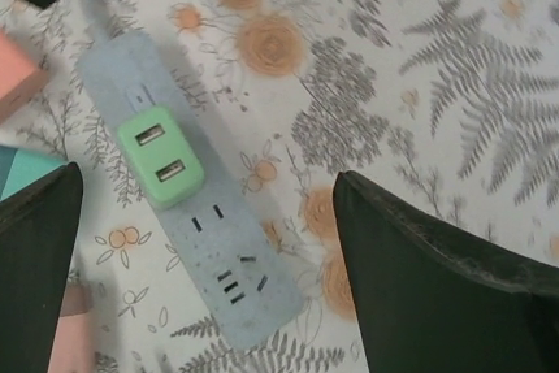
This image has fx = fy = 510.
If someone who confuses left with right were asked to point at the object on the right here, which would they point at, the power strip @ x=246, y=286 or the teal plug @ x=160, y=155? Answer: The teal plug
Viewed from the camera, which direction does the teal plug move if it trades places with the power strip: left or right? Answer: Right
